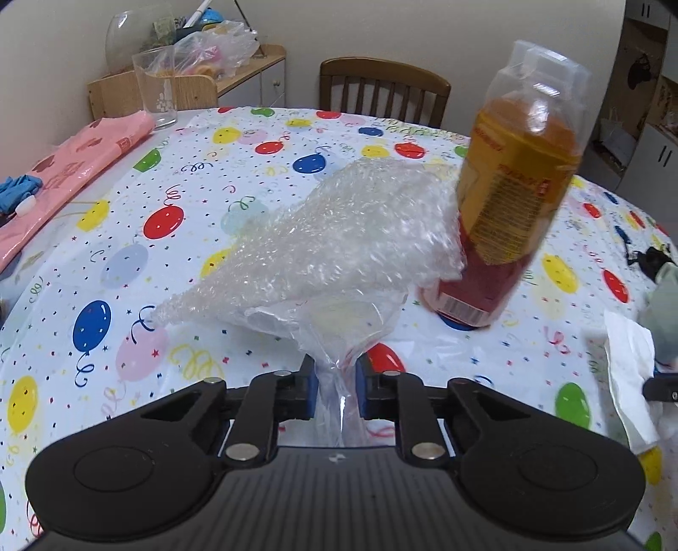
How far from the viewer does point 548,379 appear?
0.594ft

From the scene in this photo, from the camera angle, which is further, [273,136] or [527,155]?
[273,136]

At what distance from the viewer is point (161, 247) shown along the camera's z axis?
239 mm

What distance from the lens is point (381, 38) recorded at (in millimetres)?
815

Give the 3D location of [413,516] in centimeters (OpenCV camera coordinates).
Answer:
(1.2, 3.8, 4.0)

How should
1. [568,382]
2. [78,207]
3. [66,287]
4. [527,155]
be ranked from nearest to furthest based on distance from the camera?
[527,155] < [568,382] < [66,287] < [78,207]

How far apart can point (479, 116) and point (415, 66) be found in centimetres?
100.3

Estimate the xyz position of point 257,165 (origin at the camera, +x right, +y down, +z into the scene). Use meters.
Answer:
(-0.090, -0.133, 0.338)

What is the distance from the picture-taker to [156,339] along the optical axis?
18.2 cm

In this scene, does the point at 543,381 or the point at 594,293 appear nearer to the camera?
the point at 543,381

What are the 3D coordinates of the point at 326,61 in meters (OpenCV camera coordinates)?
(-0.032, -0.723, 0.858)

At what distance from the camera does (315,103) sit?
1015mm

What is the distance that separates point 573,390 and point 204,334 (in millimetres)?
262

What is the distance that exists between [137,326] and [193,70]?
1.907ft

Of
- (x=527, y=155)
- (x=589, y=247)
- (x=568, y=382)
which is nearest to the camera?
(x=527, y=155)

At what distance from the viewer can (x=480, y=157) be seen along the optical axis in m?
0.140

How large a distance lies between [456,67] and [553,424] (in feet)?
3.823

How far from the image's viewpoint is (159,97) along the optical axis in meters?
0.405

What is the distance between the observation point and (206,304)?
15.4cm

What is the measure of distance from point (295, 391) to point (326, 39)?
3.672ft

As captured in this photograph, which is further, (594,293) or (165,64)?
(165,64)

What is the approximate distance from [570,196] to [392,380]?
476mm

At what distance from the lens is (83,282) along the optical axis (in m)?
0.206
